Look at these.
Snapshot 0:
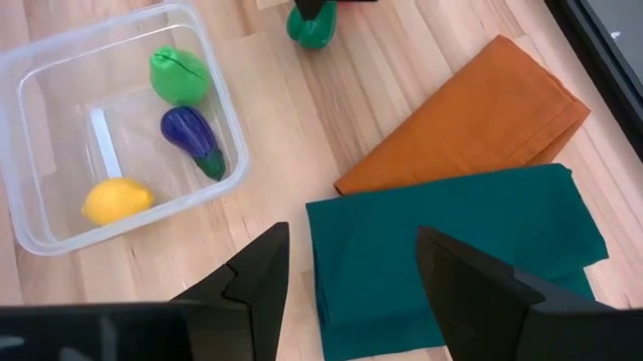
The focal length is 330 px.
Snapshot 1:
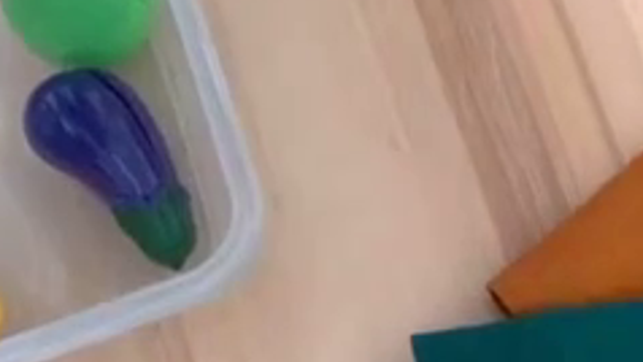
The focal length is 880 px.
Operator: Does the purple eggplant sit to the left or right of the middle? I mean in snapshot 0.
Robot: left
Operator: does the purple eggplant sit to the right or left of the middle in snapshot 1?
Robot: left
